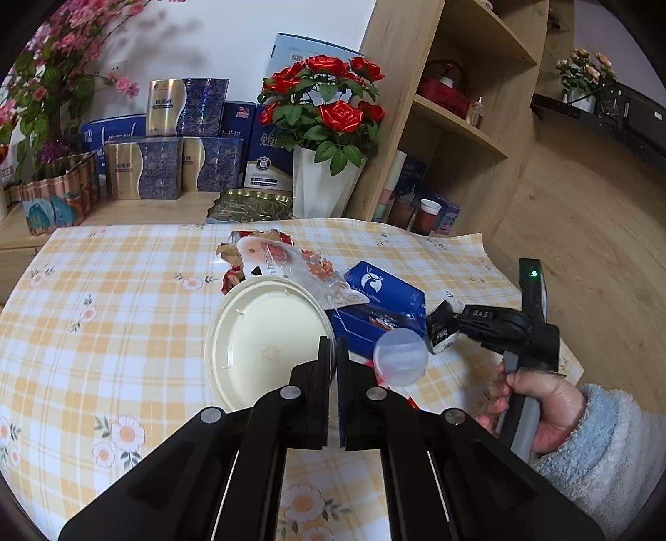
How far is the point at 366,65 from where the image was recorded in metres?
0.39

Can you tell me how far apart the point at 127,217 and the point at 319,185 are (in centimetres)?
47.8

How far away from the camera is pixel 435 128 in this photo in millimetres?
826

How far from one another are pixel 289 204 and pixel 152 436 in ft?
2.10

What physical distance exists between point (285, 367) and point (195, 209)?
1.853 ft

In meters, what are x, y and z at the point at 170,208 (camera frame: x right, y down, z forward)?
(-0.400, -0.170, 0.533)

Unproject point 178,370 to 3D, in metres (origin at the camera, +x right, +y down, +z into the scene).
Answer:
(-0.163, 0.100, 0.226)

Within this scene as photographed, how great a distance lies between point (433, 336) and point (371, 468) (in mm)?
195

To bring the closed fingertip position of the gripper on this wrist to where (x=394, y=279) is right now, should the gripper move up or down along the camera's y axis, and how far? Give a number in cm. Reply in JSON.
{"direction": "up", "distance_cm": 3.0}

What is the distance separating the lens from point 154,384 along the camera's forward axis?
0.658 ft

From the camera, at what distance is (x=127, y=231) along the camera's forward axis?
0.37 metres

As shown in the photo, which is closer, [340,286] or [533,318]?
[533,318]

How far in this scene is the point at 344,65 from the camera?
0.36 meters

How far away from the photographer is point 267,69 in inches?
21.07

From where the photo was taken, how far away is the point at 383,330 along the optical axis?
287mm

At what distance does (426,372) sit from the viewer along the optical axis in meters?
0.31

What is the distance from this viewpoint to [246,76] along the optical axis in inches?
22.74

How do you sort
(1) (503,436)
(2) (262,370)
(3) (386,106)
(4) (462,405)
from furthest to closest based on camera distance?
1. (3) (386,106)
2. (4) (462,405)
3. (1) (503,436)
4. (2) (262,370)

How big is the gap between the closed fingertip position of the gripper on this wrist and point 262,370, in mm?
42

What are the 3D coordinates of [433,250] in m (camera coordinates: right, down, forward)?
(0.277, -0.072, 0.655)

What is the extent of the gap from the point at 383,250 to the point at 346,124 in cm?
28.4

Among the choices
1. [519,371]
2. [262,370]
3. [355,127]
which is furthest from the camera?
[355,127]

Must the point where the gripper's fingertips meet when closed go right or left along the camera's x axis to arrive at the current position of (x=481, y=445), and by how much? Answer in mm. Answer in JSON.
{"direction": "right", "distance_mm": 42}

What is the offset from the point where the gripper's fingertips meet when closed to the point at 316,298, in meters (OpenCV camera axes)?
(-0.015, -0.012, 0.145)

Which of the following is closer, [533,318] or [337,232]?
[533,318]

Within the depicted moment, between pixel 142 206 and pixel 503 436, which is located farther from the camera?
pixel 142 206

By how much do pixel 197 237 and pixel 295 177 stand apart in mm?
287
